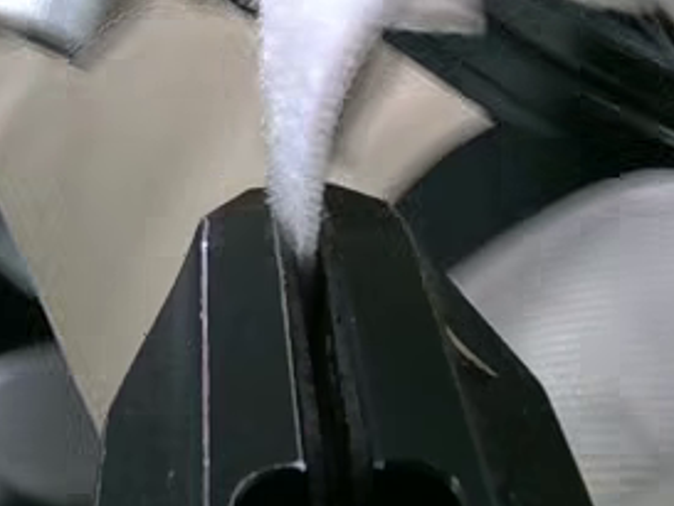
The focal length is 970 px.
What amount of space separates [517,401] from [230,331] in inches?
0.80

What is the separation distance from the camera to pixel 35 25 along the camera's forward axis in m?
0.13

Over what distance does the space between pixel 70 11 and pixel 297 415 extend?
0.08 meters

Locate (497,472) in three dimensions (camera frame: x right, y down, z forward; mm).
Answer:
(10, 14, 65)

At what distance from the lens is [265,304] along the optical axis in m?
0.07

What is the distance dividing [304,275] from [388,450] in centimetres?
1.9

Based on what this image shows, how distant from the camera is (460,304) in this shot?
7.5cm

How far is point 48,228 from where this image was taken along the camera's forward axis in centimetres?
30.6

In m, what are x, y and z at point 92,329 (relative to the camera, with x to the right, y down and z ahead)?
(-0.072, 0.023, 0.283)

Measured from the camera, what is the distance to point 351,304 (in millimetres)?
72

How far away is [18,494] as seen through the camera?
0.42 metres

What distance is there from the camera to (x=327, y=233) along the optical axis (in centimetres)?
8.0

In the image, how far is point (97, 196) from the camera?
0.30 meters

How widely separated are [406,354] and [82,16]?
8.2 cm

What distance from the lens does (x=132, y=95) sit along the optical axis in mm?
299

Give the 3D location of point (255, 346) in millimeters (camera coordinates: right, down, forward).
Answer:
(-6, 7, 69)

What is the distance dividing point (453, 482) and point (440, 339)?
0.038 feet
